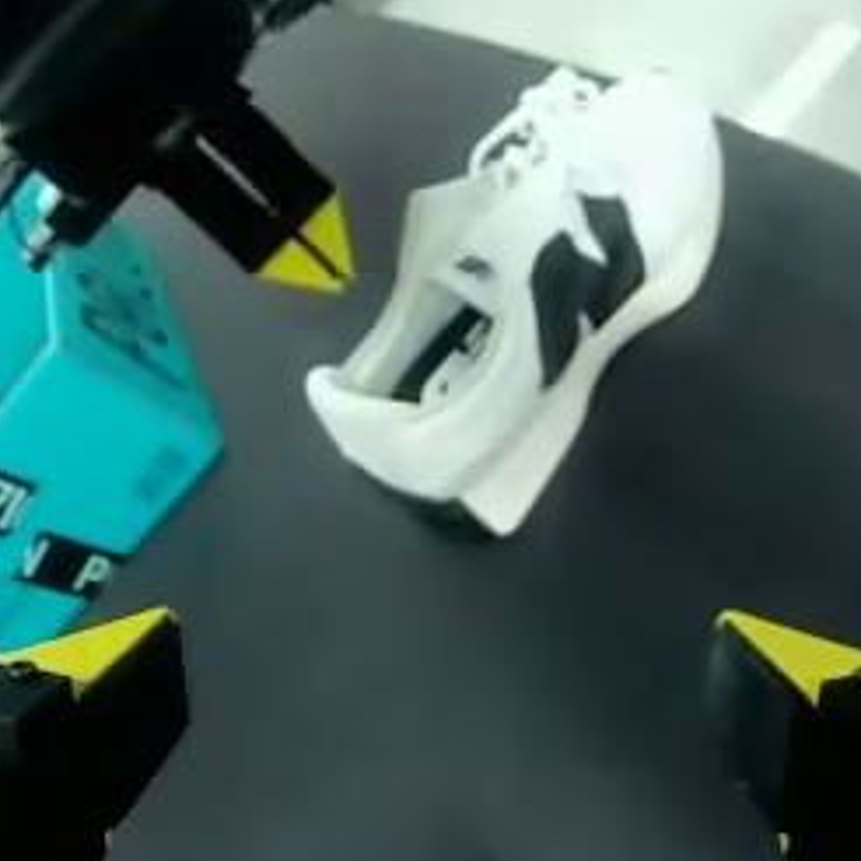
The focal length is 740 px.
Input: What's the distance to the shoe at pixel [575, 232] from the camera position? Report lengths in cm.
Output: 35.1 centimetres.
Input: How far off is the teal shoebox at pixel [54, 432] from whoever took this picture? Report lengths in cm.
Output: 43.7 centimetres.
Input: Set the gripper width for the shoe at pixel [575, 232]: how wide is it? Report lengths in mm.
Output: 132 millimetres.
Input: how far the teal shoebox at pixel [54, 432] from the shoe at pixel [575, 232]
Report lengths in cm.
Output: 35.1 centimetres.
